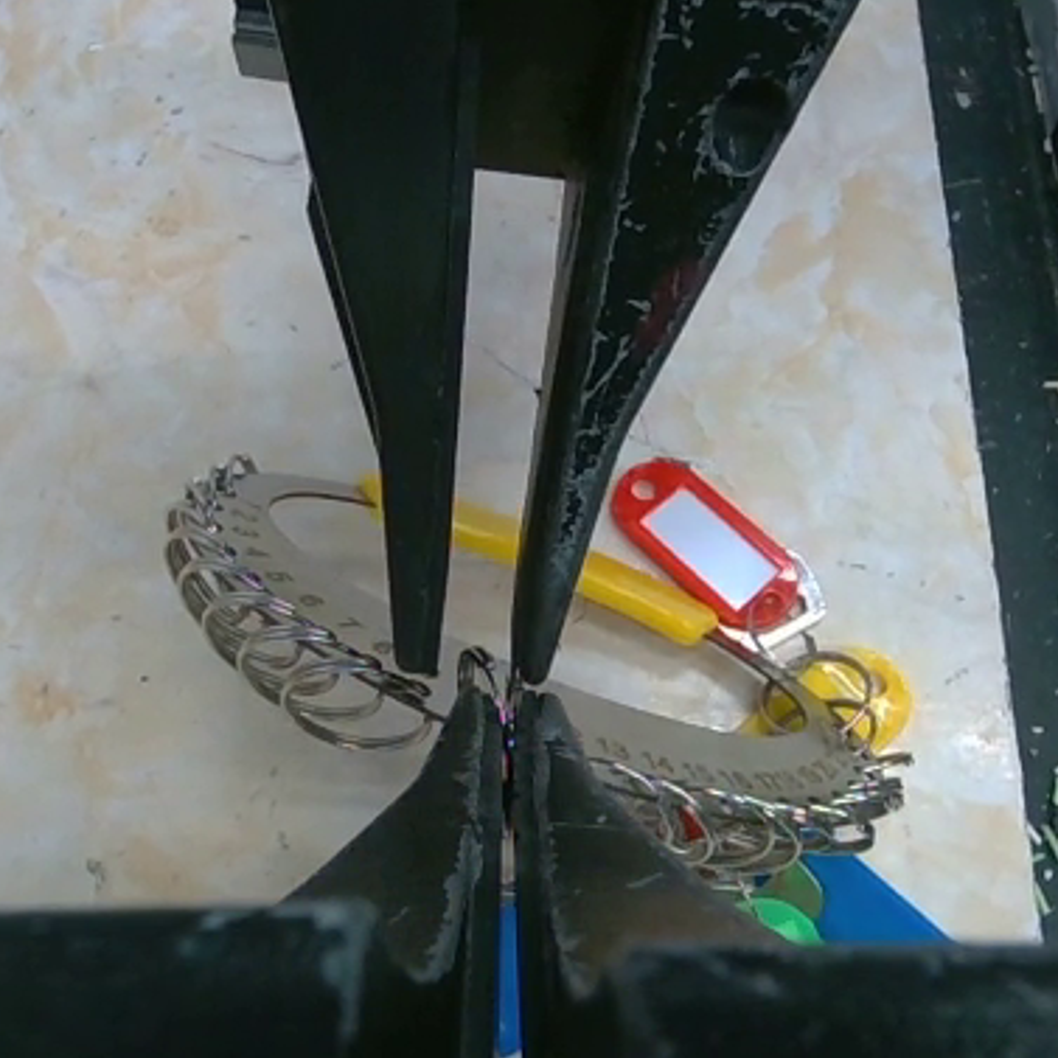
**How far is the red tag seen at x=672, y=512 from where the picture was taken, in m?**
0.250 m

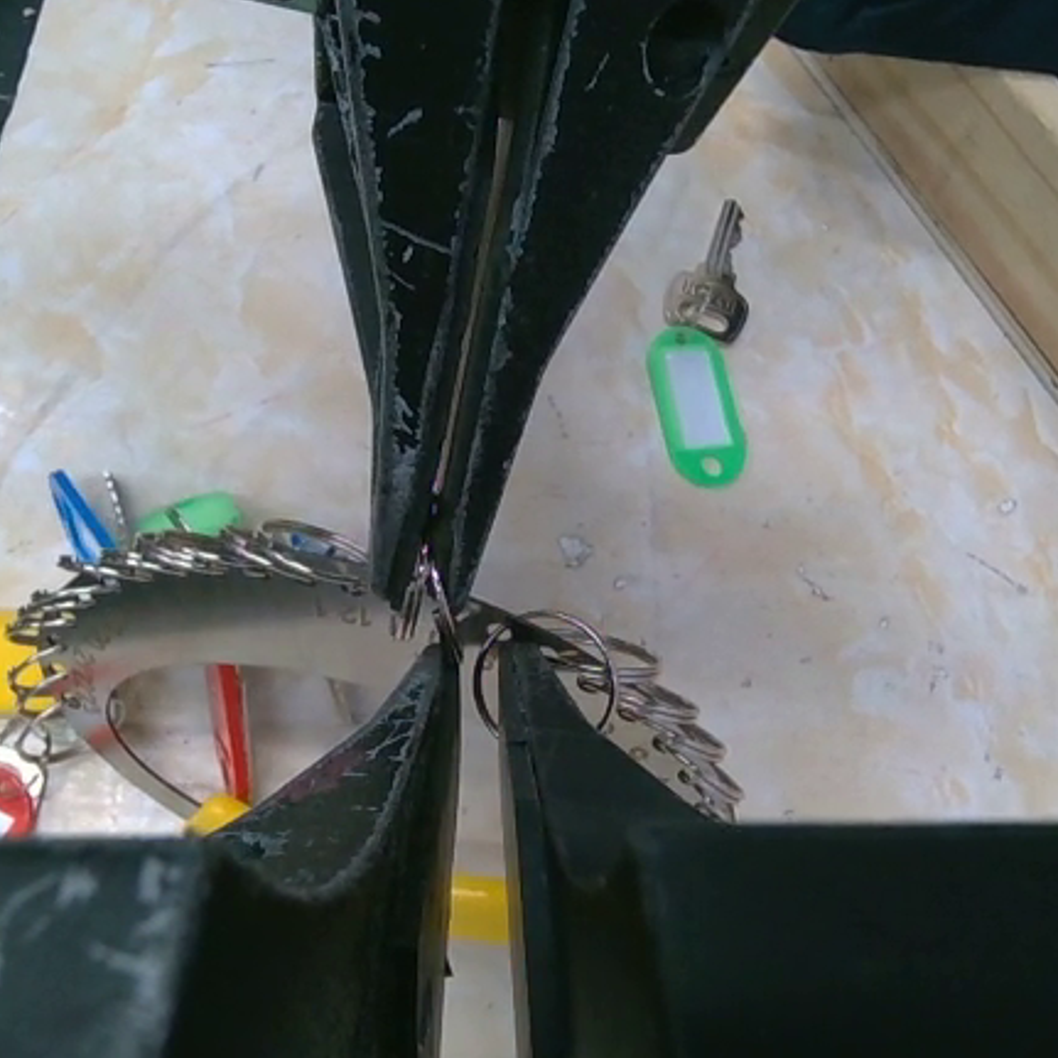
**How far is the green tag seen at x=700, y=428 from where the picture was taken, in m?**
0.265 m

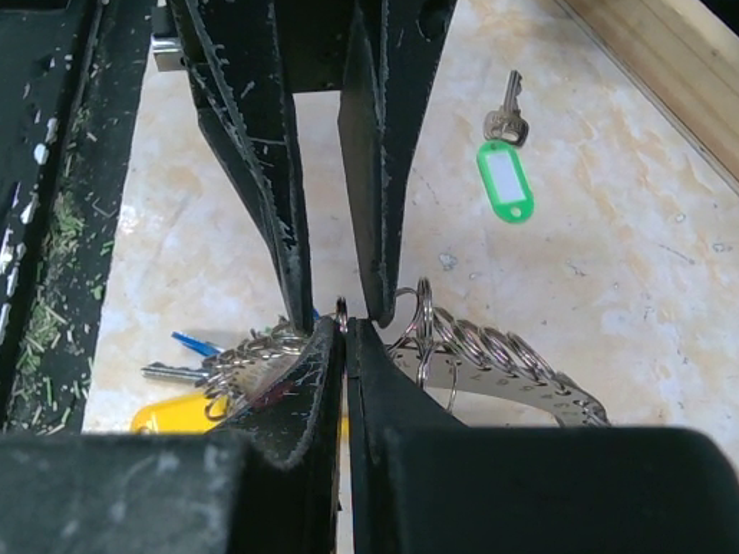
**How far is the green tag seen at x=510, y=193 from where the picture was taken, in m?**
0.295 m

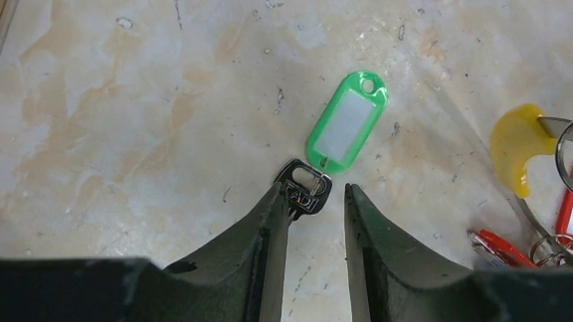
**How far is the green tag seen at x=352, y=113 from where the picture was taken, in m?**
0.171 m

